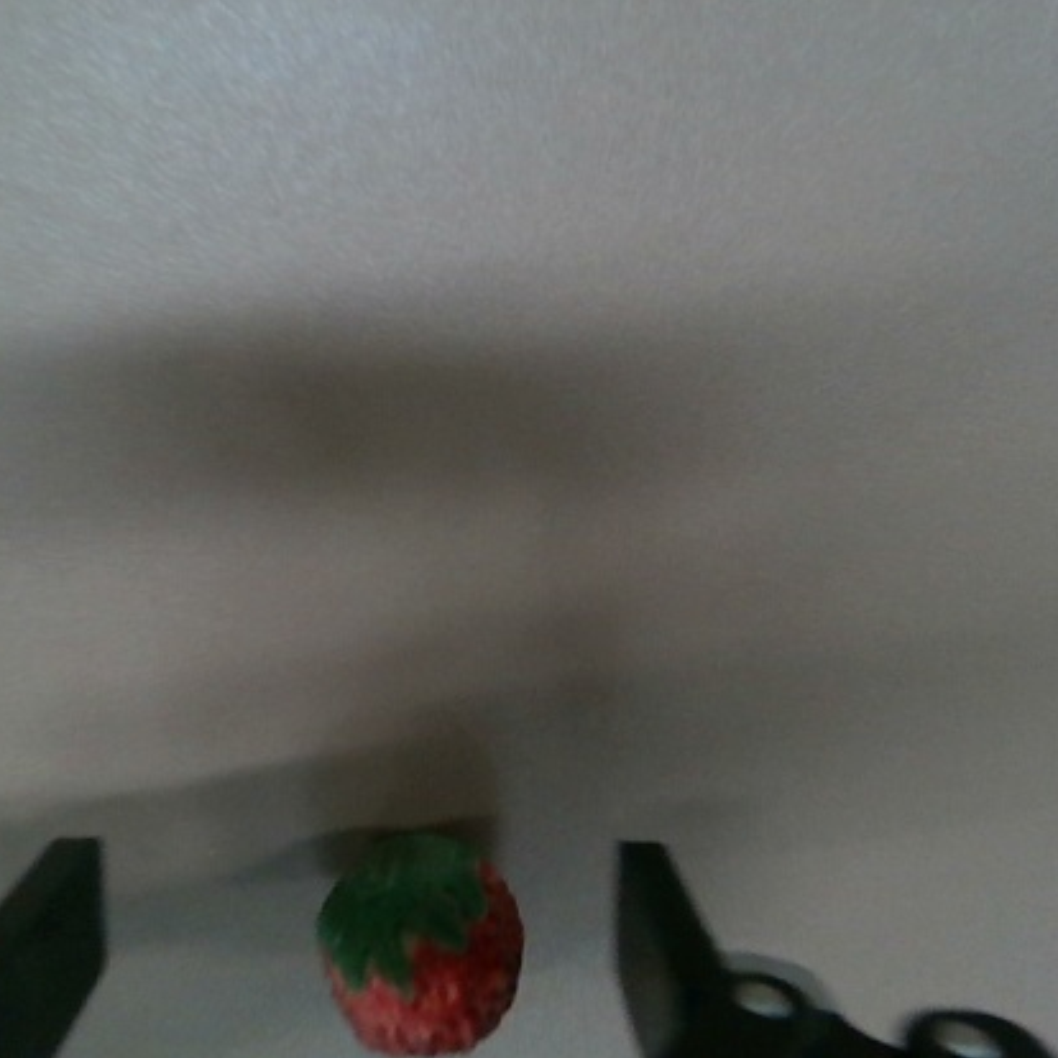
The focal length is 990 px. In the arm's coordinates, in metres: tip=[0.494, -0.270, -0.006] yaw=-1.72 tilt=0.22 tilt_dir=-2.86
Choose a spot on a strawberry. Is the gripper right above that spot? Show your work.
Strawberry: pixel (420, 944)
Going straight down, the gripper lands at: (359, 873)
Offset right in the picture ≈ 0.008 m
Offset up in the picture ≈ 0.007 m (as if seen from straight overhead; perspective puts the point's pixel below the landing spot)
Picture right, in the arm's axes = (cos(yaw), sin(yaw)) = (cos(-1.72), sin(-1.72)) = (-0.149, -0.989)
Picture up, in the arm's axes = (-sin(yaw), cos(yaw)) = (0.989, -0.149)
Move = offset right * picture right + offset up * picture up = 0.008 * (-0.149, -0.989) + 0.007 * (0.989, -0.149) = (0.006, -0.009) m
Target = tip + move = (0.494, -0.270) + (0.006, -0.009) = (0.500, -0.279) m
Distance to move = sqrt(0.006^2 + (-0.009)^2) = 0.011 m
Lined up (within 0.02 m)? 0.011 < 0.02, so yes
